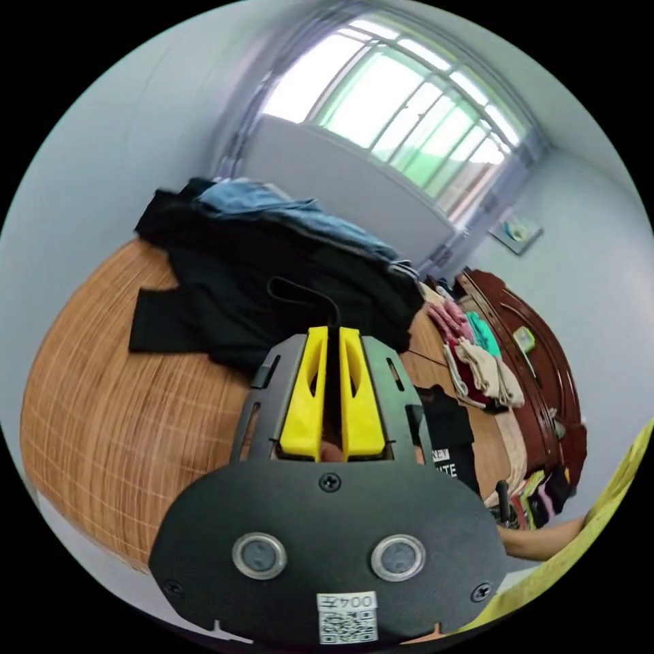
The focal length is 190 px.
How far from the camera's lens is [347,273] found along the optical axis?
57.0 centimetres

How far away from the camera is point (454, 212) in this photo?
74.79 inches

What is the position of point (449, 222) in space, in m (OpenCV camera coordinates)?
(1.493, -1.372, 1.871)

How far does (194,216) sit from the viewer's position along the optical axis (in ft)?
1.538

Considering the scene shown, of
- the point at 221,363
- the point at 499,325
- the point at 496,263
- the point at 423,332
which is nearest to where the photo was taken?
the point at 221,363

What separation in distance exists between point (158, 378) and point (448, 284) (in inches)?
107.54

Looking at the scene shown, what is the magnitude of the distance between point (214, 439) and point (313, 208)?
76.8 centimetres

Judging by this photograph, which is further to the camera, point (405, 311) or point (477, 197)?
point (477, 197)

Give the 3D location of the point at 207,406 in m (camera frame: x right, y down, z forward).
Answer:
(-0.265, 0.159, 0.355)

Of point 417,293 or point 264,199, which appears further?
point 417,293

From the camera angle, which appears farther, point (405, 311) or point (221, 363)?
point (405, 311)

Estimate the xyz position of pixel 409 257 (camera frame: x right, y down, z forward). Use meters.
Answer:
(0.988, -0.935, 2.136)

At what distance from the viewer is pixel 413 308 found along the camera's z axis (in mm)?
736

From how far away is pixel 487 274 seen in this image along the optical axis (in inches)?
67.32

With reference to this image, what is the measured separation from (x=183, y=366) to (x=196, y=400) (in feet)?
0.293

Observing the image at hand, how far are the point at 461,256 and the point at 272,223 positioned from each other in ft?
8.545

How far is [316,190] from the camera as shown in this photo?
1614mm

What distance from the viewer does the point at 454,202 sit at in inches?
70.85

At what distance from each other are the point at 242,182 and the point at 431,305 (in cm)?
133.5

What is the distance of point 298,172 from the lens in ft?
4.843

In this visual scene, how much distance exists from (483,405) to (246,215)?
1.466 metres

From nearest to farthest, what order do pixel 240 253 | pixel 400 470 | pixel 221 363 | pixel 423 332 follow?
1. pixel 400 470
2. pixel 221 363
3. pixel 240 253
4. pixel 423 332

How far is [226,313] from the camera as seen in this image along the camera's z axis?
18.43 inches
